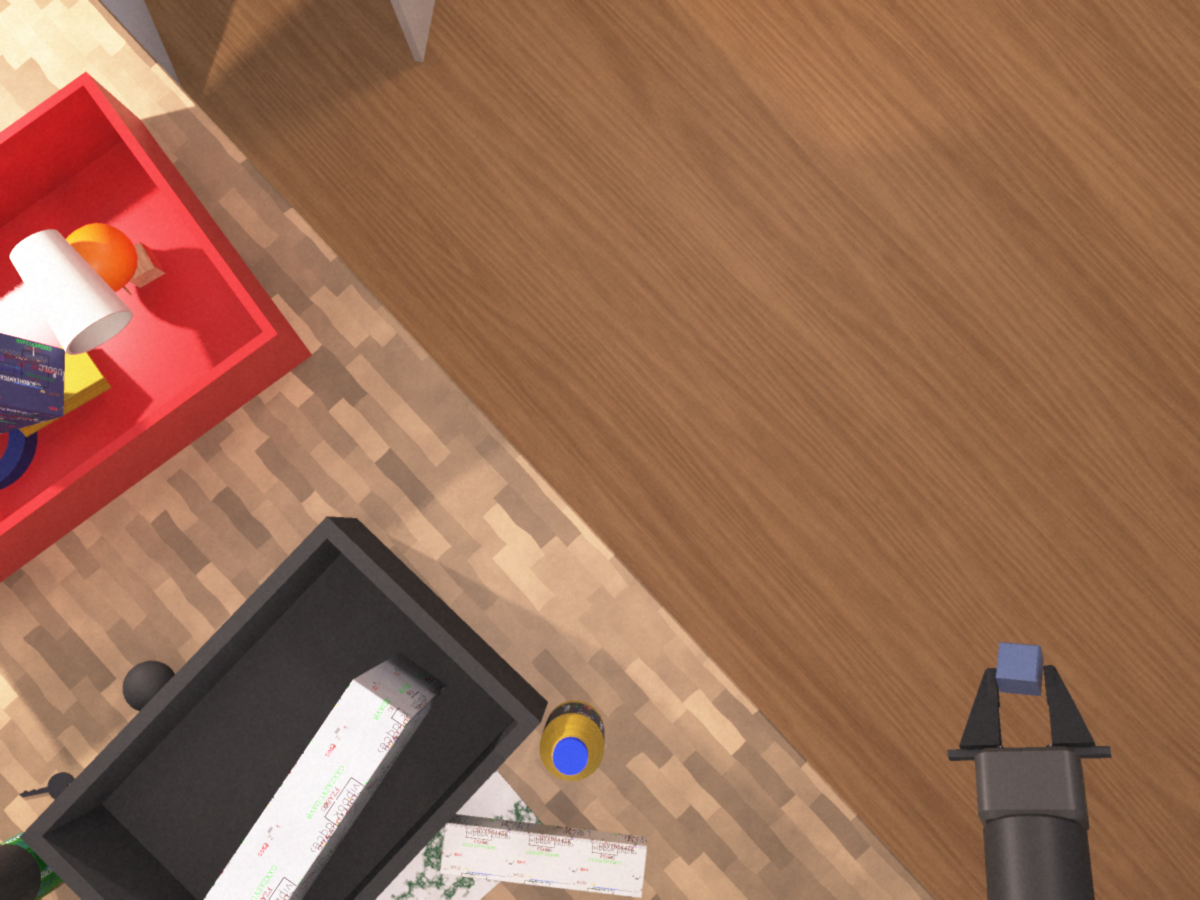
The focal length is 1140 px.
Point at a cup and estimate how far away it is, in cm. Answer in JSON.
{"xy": [70, 292], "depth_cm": 98.9}
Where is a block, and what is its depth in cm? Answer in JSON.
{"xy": [1020, 668], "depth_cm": 85.6}
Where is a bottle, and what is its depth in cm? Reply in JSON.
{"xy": [573, 741], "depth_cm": 97.1}
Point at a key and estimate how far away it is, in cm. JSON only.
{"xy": [52, 786], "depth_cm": 109.9}
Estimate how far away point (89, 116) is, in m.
1.075
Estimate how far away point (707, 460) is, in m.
1.891
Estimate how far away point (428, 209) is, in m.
1.926
